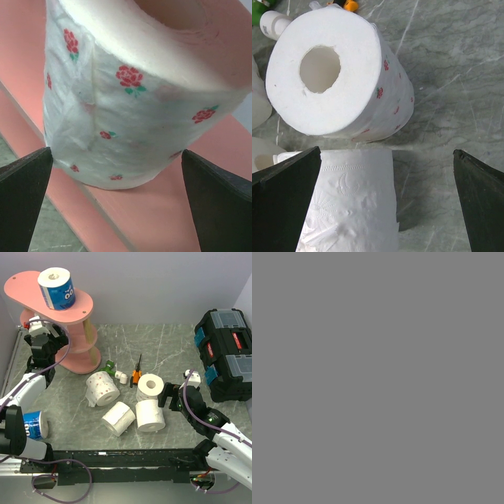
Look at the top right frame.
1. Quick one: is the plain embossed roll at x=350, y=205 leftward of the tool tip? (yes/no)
Yes.
